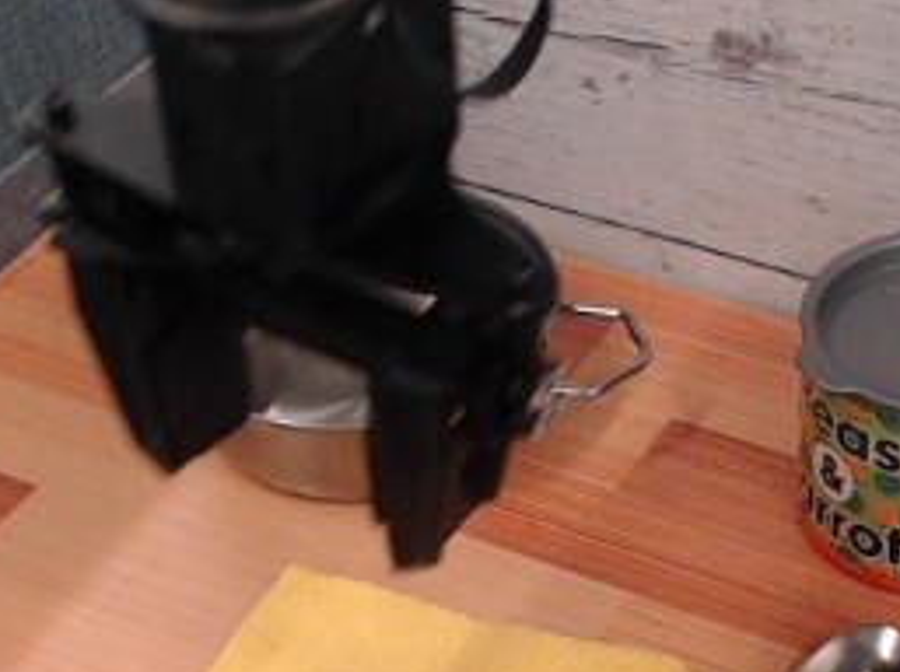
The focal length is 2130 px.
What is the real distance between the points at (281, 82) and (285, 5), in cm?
1.3
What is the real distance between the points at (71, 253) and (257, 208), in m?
0.046
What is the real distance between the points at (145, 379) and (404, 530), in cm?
5.5
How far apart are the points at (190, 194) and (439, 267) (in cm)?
4.3
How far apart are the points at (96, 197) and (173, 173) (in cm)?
3.1
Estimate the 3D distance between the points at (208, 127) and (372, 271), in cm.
3.3
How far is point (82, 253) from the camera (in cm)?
36.6
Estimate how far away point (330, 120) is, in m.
0.331
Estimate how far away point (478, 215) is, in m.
0.348
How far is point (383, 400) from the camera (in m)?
0.351
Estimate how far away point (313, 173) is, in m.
0.332
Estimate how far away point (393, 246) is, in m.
0.343
